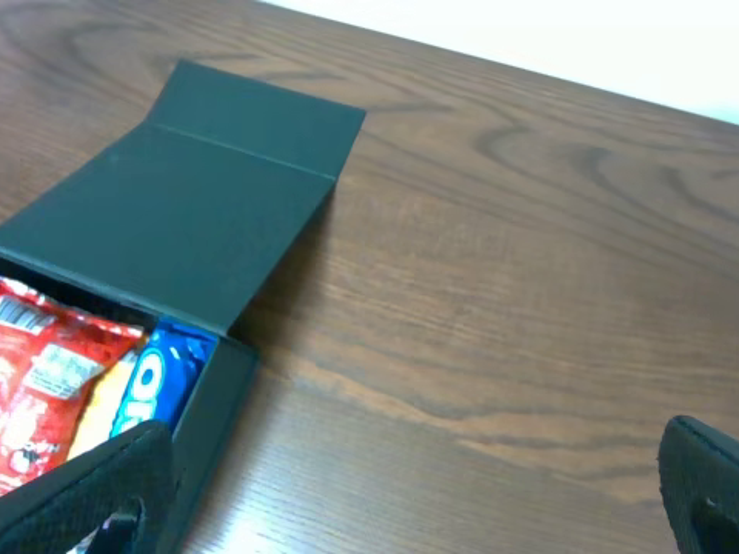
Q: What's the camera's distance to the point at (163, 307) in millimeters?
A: 350
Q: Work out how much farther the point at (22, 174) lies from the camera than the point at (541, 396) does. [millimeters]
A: 107
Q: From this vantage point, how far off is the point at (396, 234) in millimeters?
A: 436
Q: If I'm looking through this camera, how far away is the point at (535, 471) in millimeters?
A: 368
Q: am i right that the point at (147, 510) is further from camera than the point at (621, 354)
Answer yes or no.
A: No
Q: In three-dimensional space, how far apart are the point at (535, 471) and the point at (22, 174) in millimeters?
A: 525
